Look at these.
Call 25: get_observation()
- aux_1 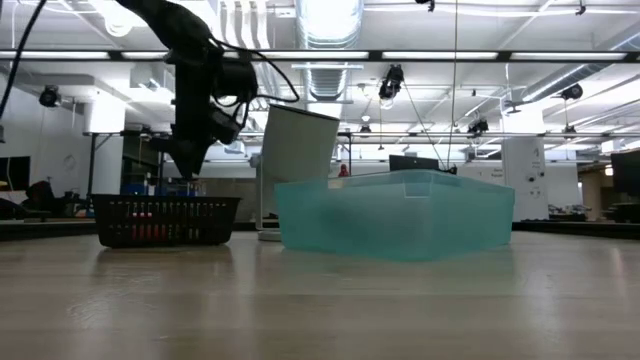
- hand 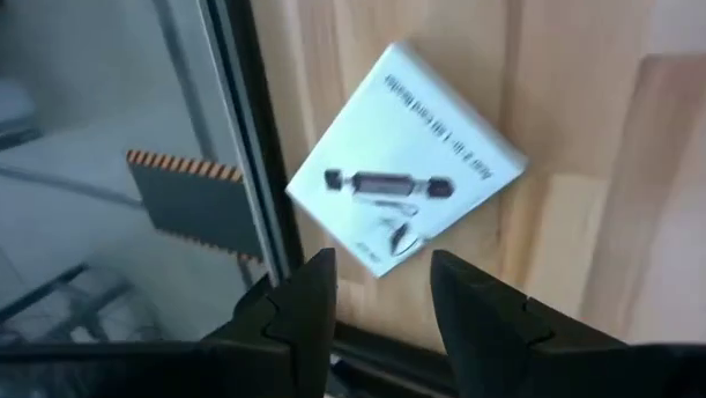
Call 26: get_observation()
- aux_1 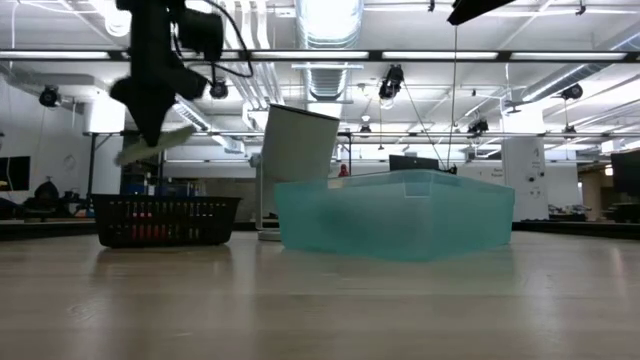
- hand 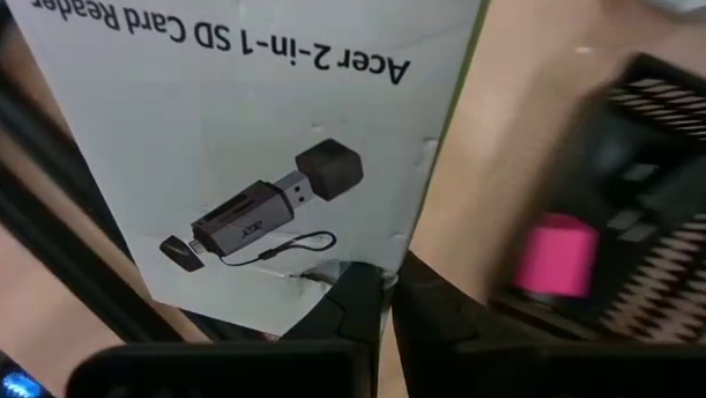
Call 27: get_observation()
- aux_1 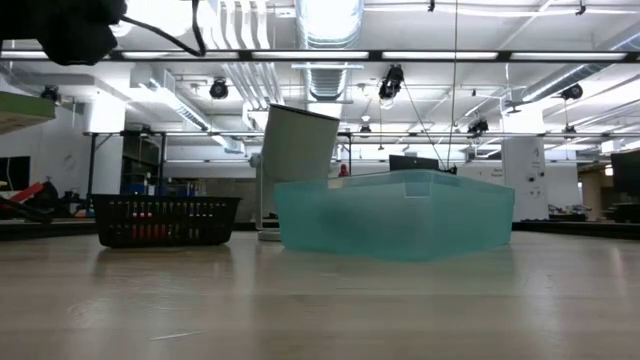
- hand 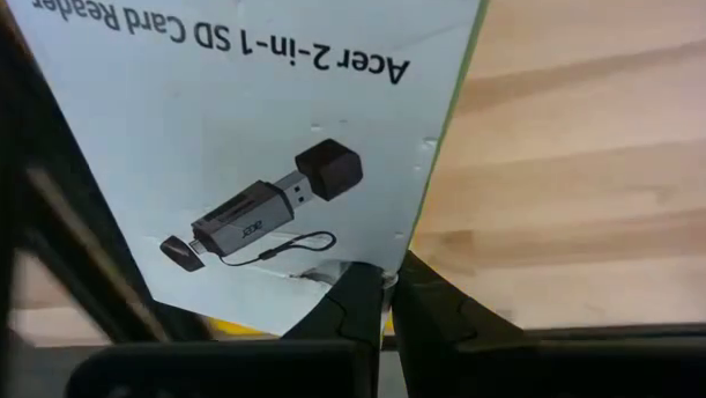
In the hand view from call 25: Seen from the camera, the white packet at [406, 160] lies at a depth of 0.190 m.
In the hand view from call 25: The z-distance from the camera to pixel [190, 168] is 1.565 m.
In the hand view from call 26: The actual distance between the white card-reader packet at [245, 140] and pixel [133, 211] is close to 0.045 m.
